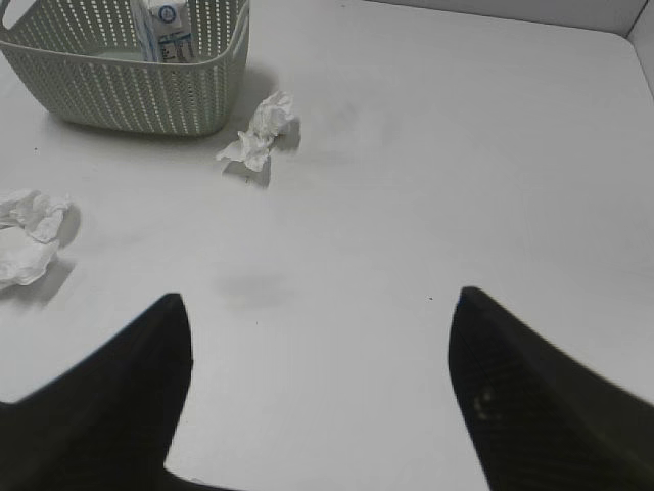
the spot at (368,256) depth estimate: 390 mm
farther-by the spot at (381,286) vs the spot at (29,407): 297 mm
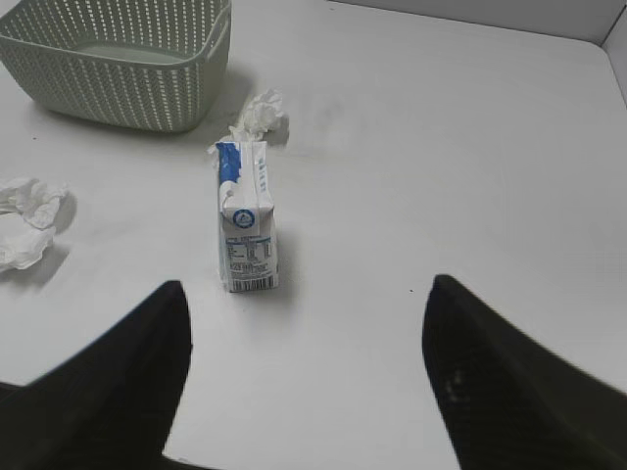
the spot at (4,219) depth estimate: 368 mm
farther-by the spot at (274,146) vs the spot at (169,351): 363 mm
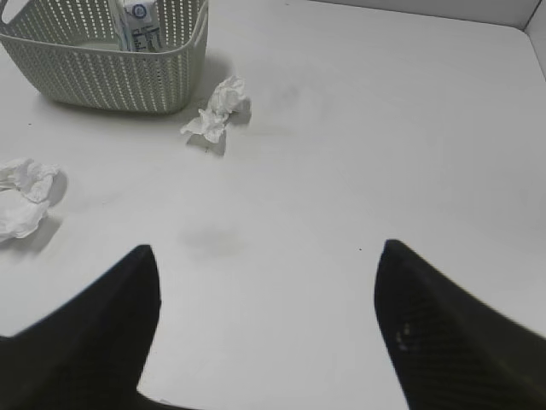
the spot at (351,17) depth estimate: 616 mm
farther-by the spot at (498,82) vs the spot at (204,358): 219 mm
